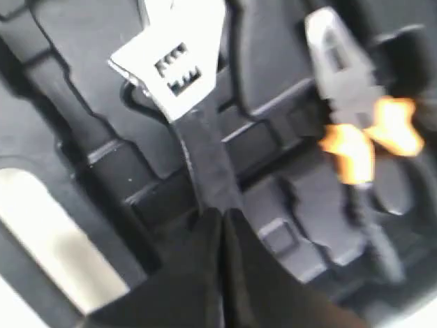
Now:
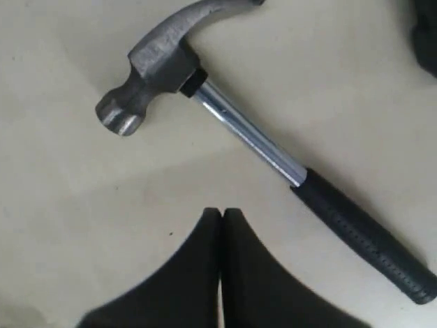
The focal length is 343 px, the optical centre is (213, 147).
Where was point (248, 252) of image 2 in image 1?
on the gripper
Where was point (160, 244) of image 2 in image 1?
out of view
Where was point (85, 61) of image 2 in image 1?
out of view
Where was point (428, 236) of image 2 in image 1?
out of view
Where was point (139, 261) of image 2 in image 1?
out of view
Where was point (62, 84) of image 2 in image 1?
out of view
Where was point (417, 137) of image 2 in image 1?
out of view
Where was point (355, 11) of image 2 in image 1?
out of view
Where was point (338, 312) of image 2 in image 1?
on the gripper
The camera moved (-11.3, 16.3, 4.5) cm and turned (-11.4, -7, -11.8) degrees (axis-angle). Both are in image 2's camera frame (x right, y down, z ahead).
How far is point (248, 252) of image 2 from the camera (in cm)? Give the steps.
Match in image 1: it moves with the camera, so can't triangulate
Depth: about 8.5 cm
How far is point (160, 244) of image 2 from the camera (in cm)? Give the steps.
Match in image 1: out of view, so can't triangulate
Depth: about 22.3 cm
